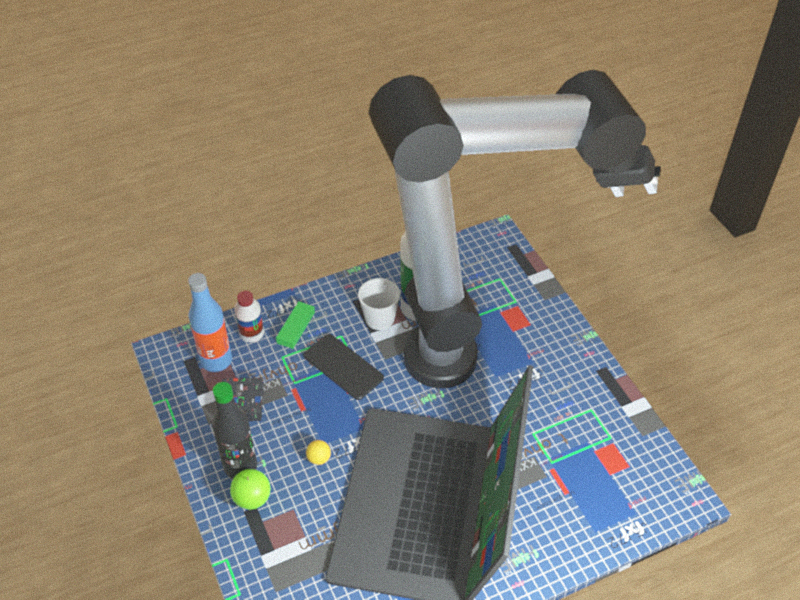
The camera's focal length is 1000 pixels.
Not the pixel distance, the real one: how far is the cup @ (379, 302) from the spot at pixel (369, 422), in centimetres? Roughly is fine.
They're about 28 cm apart.
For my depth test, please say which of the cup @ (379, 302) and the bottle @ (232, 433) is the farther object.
The cup is farther.
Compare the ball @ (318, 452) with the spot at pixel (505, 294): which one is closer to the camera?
The closer one is the ball @ (318, 452).
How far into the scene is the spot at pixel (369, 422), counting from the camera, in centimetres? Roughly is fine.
181 cm.
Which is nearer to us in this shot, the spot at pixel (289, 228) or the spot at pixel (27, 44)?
It looks like the spot at pixel (289, 228) is nearer.
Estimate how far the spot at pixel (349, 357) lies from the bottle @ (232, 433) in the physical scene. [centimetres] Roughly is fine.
Around 34 cm.
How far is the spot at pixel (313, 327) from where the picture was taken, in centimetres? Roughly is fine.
I'd say 196 cm.
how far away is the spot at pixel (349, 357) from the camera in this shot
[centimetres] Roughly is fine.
The spot at pixel (349, 357) sits about 190 cm away.
